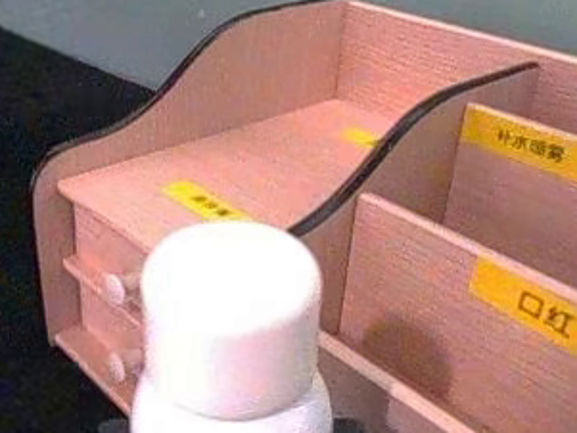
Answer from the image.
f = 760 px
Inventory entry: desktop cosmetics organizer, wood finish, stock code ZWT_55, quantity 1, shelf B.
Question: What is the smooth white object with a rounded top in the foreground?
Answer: A white bottle with a cap

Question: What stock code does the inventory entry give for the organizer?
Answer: ZWT_55

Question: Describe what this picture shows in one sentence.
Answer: A white capped bottle stands in front of a light wood-look desktop organizer with small drawers, open compartments and yellow labels with Chinese writing.

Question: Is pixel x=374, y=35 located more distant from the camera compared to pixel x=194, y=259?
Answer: Yes.

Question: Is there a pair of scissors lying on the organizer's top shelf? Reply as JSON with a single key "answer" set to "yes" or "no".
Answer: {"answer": "no"}

